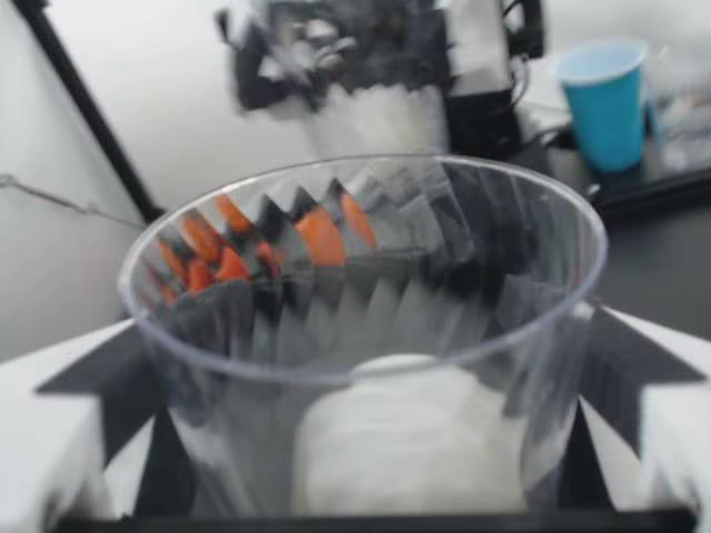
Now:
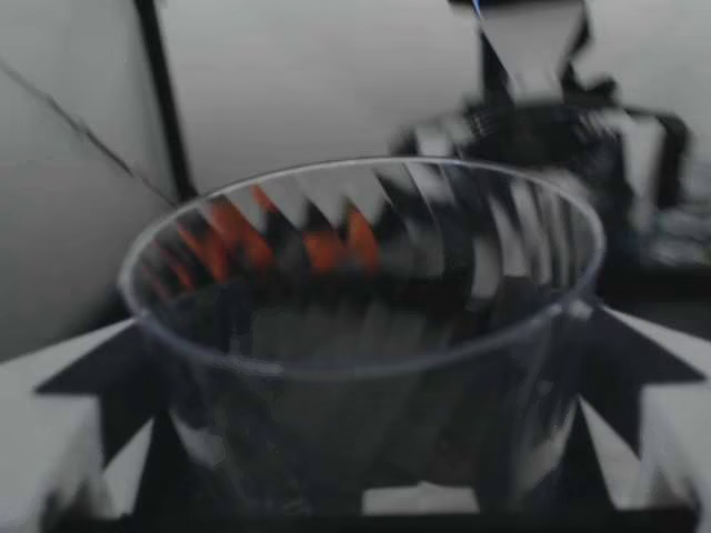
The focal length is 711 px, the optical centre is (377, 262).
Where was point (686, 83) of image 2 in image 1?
out of view
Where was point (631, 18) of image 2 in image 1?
out of view
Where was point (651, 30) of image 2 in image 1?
out of view
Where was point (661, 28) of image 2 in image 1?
out of view
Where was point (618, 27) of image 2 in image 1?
out of view
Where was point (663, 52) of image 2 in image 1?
out of view
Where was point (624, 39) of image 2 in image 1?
out of view
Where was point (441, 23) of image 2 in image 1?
out of view
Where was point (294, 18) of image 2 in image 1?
out of view
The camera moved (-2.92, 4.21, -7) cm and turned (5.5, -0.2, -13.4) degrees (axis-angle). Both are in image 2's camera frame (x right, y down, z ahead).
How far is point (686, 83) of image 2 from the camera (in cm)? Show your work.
Same point in image 1: out of view, so can't triangulate
Depth ~ 85.8 cm
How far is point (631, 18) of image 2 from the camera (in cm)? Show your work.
Same point in image 1: out of view, so can't triangulate
Depth ~ 82.8 cm
